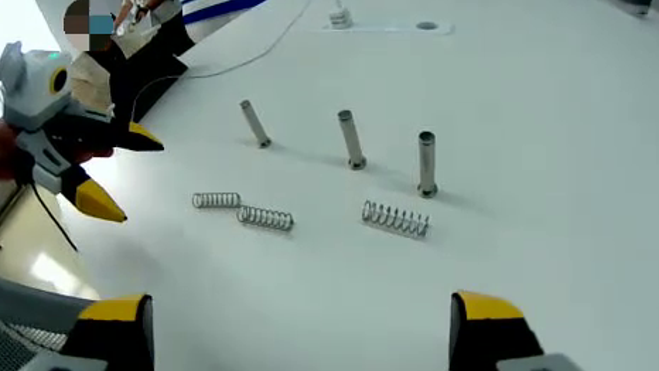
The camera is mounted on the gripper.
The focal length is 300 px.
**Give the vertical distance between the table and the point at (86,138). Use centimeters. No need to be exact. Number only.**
12

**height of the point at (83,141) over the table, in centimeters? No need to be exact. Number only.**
12

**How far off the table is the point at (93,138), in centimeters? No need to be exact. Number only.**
11

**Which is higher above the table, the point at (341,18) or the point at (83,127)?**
point at (83,127)

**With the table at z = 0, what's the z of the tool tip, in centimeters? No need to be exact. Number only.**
7

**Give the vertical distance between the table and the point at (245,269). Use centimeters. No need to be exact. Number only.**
0

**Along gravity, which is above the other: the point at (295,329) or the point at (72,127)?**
point at (72,127)

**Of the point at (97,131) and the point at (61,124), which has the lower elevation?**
point at (97,131)

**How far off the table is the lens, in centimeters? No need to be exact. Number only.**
19

